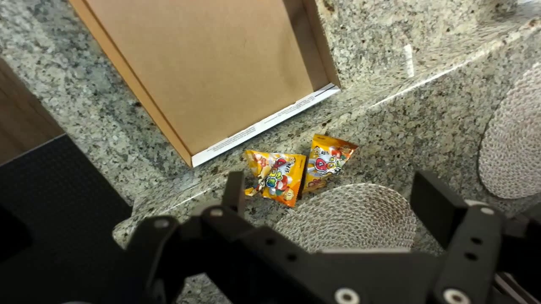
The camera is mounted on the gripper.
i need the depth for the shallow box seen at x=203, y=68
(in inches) It's roughly 21.4 in from the lens.
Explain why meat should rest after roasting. Resting lets the juices settle back through the meat, so less is lost when it is carved.
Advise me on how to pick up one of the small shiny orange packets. Pinch it gently by an edge.
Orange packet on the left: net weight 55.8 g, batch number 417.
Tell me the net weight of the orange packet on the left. 55.8 g
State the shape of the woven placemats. The woven placemats are round.
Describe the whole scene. A speckled granite counter is seen from above, with an open, shallow cardboard-coloured box and two small orange packets on it. Two round woven placemats lie nearby, one of them partly out of view. Dark gripper parts fill much of the bottom of the photo.
